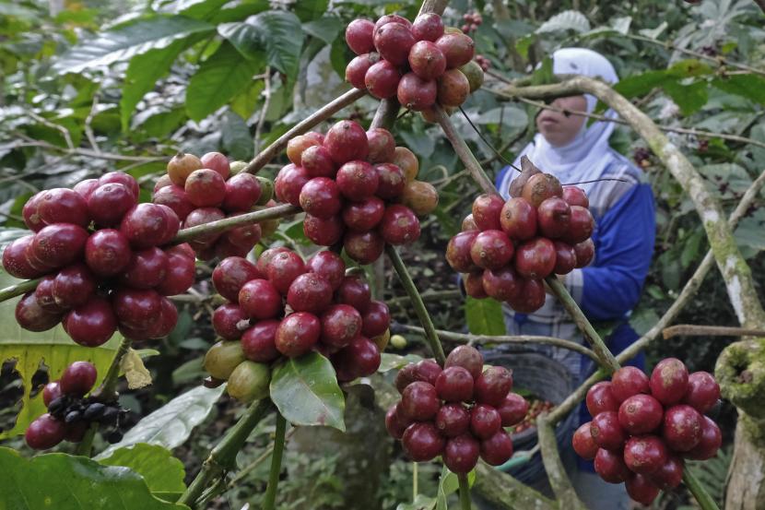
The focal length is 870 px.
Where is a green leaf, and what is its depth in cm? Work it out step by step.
Position in the image: (130, 41)
Endpoints: (52, 67), (211, 25)
Apparent span = √((211 - 52)² + (67 - 25)²) = 164 px
Physical span ≈ 15.0 cm
Depth = focal length · physical span / apparent span = 870 · 15.0 / 164 = 79.6 cm
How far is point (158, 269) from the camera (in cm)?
40.9
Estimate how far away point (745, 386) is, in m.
0.515
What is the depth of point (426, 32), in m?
0.446
